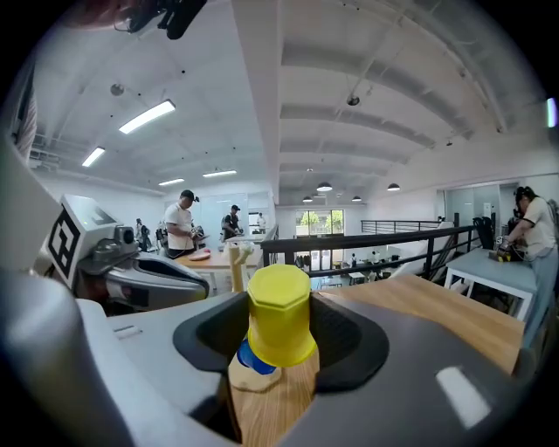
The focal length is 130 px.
Say the depth of the point at 222,195.
Approx. 5.19 m.
What's the depth of the point at 248,266 in this frame?
Approx. 1.14 m.
Which one's further back, the point at 211,190 or the point at 364,210?
The point at 364,210.
The point at 325,195 and the point at 214,271: which of them is farther from the lens?
The point at 325,195.
Not the pixel distance, the real one: how far is the point at 325,195 from the point at 222,195?
Approx. 5.08 m.
how far between the point at 211,190 and the point at 248,266
Approx. 5.10 m.
From this vantage point, how far off is the point at 369,253?
Approx. 7.57 m.
